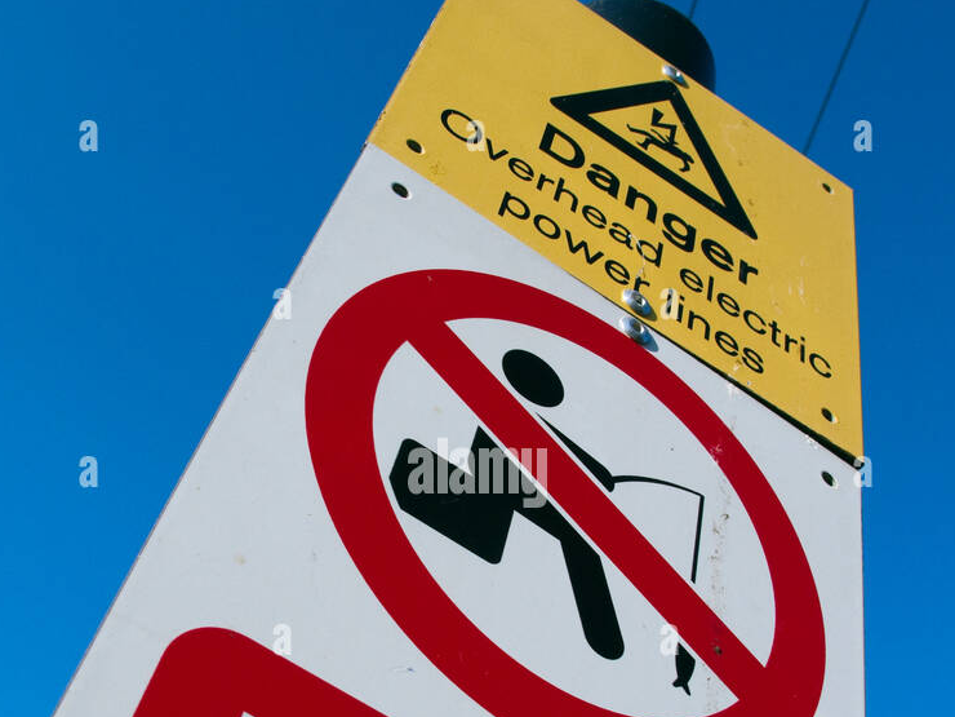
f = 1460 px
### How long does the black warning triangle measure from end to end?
about 136mm

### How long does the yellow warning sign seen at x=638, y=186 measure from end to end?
about 317mm

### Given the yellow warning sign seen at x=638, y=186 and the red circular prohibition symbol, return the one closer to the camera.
the red circular prohibition symbol

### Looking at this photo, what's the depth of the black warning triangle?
about 872mm

